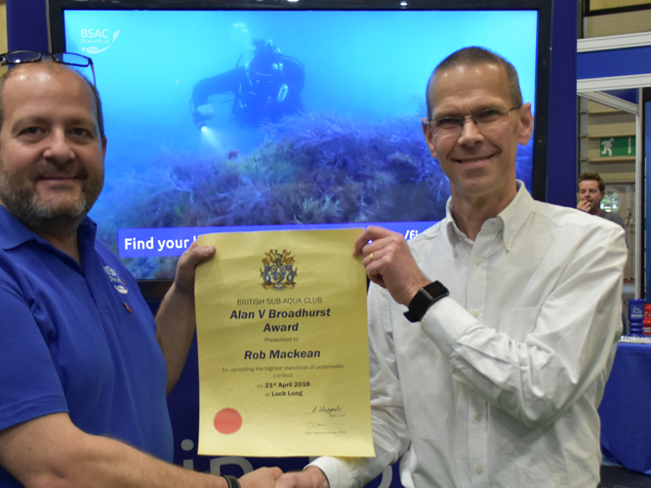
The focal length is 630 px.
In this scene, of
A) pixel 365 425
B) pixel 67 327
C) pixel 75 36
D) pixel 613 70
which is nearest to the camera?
pixel 67 327

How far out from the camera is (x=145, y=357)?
1.30 m

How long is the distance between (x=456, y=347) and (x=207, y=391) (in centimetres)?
55

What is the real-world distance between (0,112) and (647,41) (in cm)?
626

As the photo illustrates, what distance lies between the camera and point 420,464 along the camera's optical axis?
136 cm

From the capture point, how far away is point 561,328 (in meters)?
1.21

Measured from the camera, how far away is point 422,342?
1385 mm

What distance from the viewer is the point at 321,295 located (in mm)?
1331

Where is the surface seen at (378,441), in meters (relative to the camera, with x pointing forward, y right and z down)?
(1.41, 0.12, 0.44)

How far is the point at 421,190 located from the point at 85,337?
1.05 m

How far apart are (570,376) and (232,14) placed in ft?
4.20

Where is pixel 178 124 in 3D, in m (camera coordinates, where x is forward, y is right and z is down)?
(1.77, -0.42, -0.34)

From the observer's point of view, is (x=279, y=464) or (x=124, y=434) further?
(x=279, y=464)

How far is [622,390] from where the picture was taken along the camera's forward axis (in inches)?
168

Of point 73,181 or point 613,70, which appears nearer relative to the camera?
point 73,181

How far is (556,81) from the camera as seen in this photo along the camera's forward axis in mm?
1926

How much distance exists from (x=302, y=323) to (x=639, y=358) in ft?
11.7

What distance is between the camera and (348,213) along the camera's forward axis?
180cm

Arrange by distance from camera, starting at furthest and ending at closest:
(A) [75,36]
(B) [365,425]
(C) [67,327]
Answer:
(A) [75,36], (B) [365,425], (C) [67,327]

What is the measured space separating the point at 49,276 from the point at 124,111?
79 centimetres

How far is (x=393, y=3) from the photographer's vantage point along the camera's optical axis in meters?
1.76

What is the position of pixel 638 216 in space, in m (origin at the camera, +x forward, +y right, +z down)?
(6.11, 3.01, -0.27)
